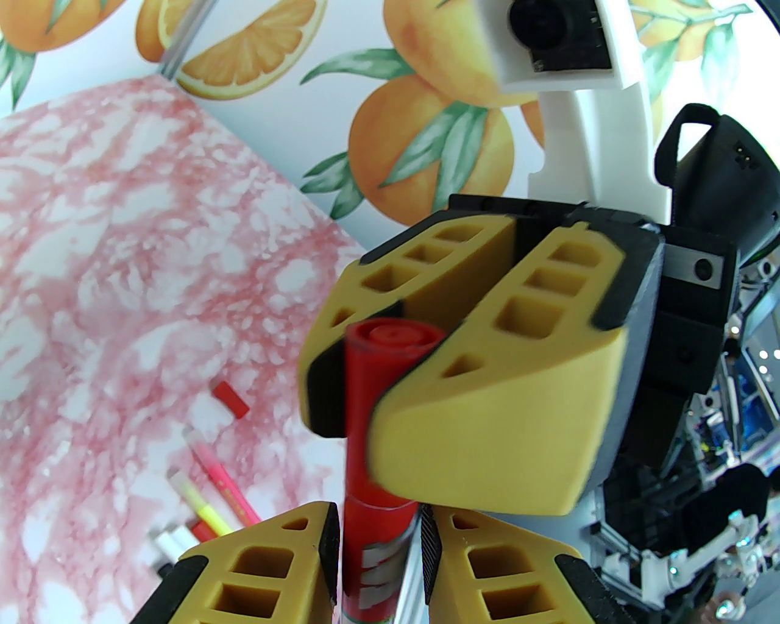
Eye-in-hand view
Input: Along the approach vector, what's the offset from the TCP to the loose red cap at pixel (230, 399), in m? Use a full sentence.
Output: Along the tool axis, the loose red cap at pixel (230, 399) sits beyond the tool tip by 0.232 m.
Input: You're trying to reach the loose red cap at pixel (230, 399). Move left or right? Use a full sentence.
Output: To center on the loose red cap at pixel (230, 399), the arm must translate left.
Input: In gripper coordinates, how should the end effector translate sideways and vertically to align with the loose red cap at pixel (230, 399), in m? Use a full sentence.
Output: Aligning the claw with the loose red cap at pixel (230, 399) in the tool frame takes 0.124 m to the left and 0.155 m down.
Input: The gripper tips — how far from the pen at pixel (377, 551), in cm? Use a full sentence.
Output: Right now, the pen at pixel (377, 551) is 2.2 cm from the gripper tips.
